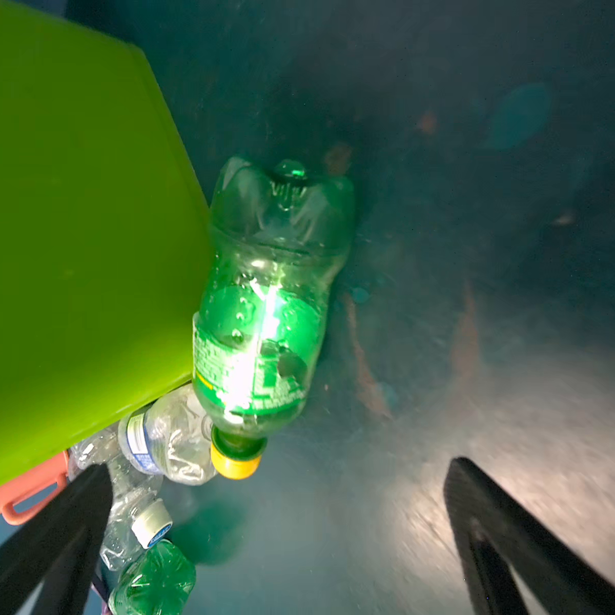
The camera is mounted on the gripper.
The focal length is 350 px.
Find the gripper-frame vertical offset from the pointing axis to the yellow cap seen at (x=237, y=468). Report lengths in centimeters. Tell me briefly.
The gripper should go 7.9 cm down.
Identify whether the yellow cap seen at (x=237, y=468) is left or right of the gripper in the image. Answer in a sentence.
To line up with the yellow cap seen at (x=237, y=468), the gripper must shift left.
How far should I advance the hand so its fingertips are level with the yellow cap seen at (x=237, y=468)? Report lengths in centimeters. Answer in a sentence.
Projected onto the approach axis, the distance from the fingertips to the yellow cap seen at (x=237, y=468) comes to 6.3 cm.
